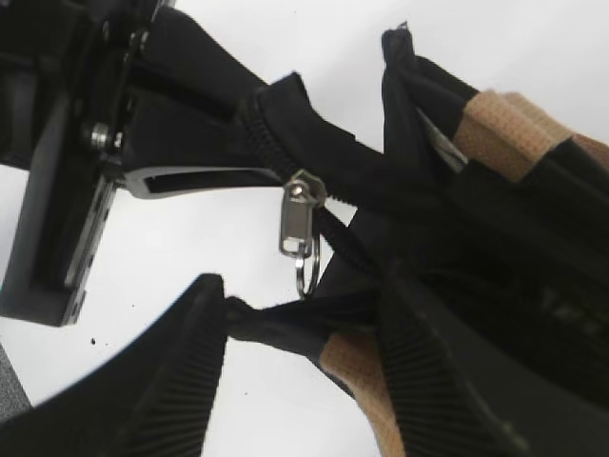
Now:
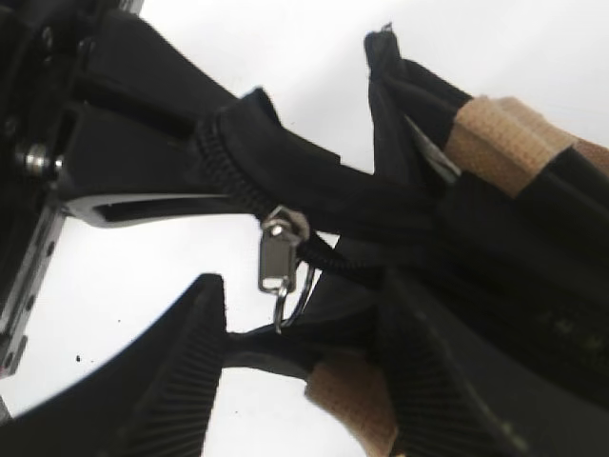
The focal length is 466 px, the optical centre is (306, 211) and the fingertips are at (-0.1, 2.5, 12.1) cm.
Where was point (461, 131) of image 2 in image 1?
[470, 122]
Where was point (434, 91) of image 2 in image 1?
[445, 85]
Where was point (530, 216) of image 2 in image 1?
[531, 200]
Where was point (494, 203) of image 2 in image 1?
[498, 188]
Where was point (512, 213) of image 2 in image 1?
[515, 198]
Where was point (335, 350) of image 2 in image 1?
[347, 325]
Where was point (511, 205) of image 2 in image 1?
[514, 191]
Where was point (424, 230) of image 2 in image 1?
[434, 212]
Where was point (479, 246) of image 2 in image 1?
[484, 226]
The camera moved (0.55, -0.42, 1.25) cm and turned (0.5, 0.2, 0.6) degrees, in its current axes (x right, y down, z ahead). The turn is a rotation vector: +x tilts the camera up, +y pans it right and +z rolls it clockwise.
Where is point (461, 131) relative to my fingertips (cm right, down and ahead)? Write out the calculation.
In image 1: (470, 122)
Lens distortion: small
With the camera's turn undone = (470, 122) rotated by (-0.5, -0.2, -0.6) degrees = (467, 125)
Parallax in x = 467 - 461 = 6 px, too small to triangulate
Depth by eye ≈ 13.3 cm
Right of the camera = (x - centre x) × depth / focal length = (461 - 306) × 13.3 / 466 = 4.4 cm
Down from the camera = (y - centre y) × depth / focal length = (131 - 211) × 13.3 / 466 = -2.3 cm
From the fingertips = (right, down, depth) - fingertips = (4.4, -2.3, 13.3) - (-0.1, 2.5, 12.1) = (4.5, -4.8, 1.2) cm
Would the fingertips close on that exact spot? no
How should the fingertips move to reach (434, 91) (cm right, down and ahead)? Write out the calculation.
In image 1: (445, 85)
Lens distortion: small
With the camera's turn undone = (445, 85) rotated by (-0.5, -0.2, -0.6) degrees = (442, 88)
Parallax in x = 442 - 434 = 8 px, too small to triangulate
Depth by eye ≈ 13.9 cm
Right of the camera = (x - centre x) × depth / focal length = (434 - 306) × 13.9 / 466 = 3.8 cm
Down from the camera = (y - centre y) × depth / focal length = (91 - 211) × 13.9 / 466 = -3.6 cm
From the fingertips = (right, down, depth) - fingertips = (3.8, -3.6, 13.9) - (-0.1, 2.5, 12.1) = (3.9, -6.1, 1.8) cm
Would the fingertips close on that exact spot? no
